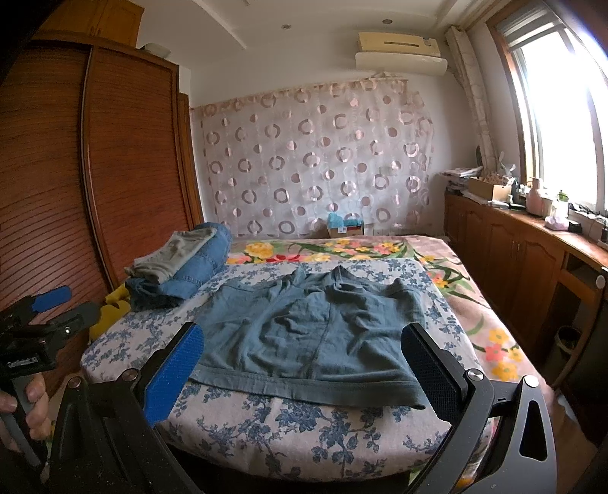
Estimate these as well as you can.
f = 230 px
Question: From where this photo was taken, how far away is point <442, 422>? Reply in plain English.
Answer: I'd say 13 cm.

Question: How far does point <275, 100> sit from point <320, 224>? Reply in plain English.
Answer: Somewhere around 132 cm.

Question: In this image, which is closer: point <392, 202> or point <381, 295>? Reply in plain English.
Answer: Point <381, 295> is closer.

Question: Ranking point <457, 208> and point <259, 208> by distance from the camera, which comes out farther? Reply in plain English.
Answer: Point <259, 208> is further.

